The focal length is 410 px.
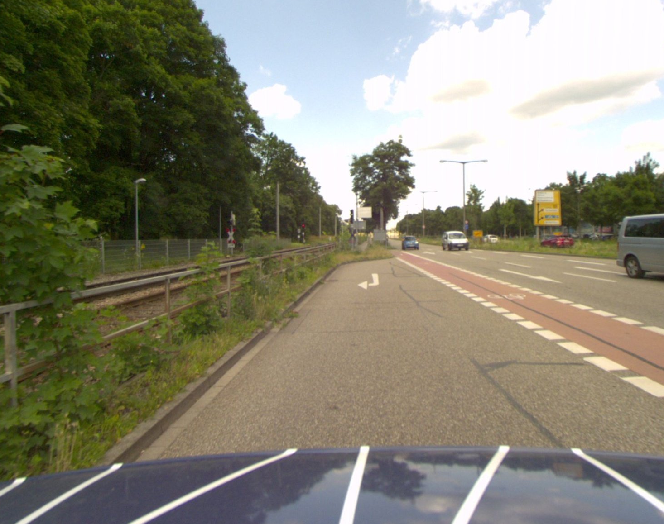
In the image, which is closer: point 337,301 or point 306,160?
point 337,301

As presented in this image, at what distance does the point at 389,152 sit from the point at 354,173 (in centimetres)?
470

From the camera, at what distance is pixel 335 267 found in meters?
20.0

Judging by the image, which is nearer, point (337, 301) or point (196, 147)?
point (337, 301)

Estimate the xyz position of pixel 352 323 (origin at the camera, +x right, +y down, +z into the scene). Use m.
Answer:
(0.43, 1.18, 8.06)

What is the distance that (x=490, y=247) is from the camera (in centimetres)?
3513

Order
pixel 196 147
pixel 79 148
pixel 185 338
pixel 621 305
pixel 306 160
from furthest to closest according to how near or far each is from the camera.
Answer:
pixel 306 160
pixel 196 147
pixel 79 148
pixel 621 305
pixel 185 338

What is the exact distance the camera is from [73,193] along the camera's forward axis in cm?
2317

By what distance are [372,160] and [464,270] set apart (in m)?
31.6

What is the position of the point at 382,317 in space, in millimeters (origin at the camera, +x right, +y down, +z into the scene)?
(1064, 1123, 8373)

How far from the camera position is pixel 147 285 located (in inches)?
591

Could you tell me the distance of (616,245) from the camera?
12.6 metres

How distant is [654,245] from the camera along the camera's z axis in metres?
10.9

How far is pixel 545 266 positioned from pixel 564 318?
11925mm

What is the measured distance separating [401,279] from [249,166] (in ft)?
73.3

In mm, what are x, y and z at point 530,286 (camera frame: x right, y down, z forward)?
(5994, 742, 11992)

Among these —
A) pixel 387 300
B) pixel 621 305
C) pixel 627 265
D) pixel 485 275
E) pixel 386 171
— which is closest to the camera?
pixel 621 305

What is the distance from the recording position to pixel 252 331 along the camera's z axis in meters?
6.68

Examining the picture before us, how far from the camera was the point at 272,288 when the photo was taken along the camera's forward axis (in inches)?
364

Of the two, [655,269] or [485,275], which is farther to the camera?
[485,275]

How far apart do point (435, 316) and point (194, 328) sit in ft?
15.4

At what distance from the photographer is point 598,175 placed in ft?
241

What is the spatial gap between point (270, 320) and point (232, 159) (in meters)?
29.8
